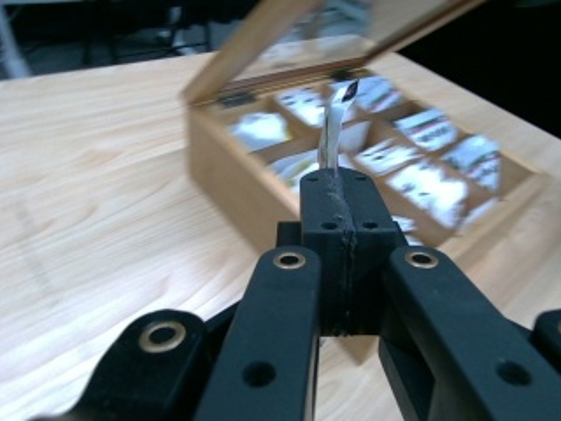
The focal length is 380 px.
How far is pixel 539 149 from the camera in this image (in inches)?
19.88

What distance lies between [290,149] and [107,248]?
6.18 inches

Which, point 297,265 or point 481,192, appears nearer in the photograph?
point 297,265

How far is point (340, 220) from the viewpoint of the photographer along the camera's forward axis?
0.092 m

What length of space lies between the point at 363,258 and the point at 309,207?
0.022 meters

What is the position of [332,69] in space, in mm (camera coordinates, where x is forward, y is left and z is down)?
(399, -55, -149)

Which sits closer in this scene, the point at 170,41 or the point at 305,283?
the point at 305,283

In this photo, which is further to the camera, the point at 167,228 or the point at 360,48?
the point at 360,48

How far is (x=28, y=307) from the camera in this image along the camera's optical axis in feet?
0.830

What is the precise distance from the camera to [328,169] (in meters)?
0.133

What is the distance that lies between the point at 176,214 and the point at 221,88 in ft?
0.364

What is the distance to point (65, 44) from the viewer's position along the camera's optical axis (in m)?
1.810

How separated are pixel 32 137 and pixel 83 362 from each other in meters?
0.249

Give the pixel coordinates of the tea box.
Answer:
[347, 132]

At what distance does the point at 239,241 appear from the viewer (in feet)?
1.035

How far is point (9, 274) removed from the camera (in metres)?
0.269

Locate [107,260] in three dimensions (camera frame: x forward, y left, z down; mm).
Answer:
(287, 126, 37)

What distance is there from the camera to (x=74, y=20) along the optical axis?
5.589ft
